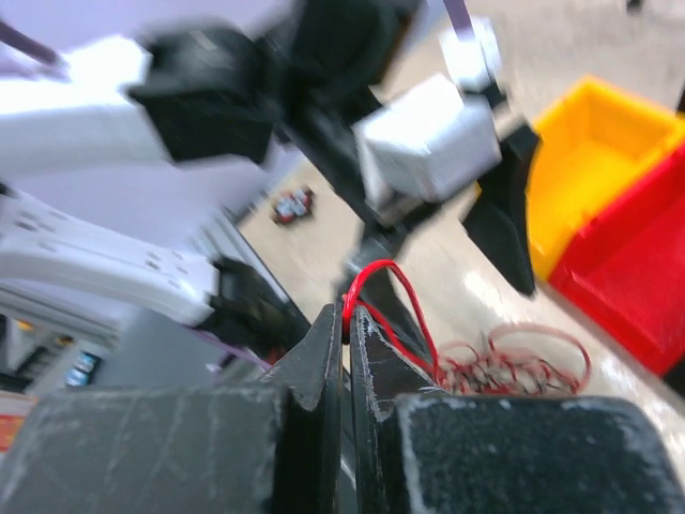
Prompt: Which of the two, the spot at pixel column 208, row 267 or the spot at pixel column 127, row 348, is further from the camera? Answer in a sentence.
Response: Of the spot at pixel column 208, row 267 and the spot at pixel column 127, row 348, the one with the larger depth is the spot at pixel column 127, row 348.

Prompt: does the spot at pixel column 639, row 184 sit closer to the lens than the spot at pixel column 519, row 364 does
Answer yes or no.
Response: yes

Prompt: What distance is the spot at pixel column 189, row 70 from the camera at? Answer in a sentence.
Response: By my estimate, the spot at pixel column 189, row 70 is 23.8 cm from the camera.

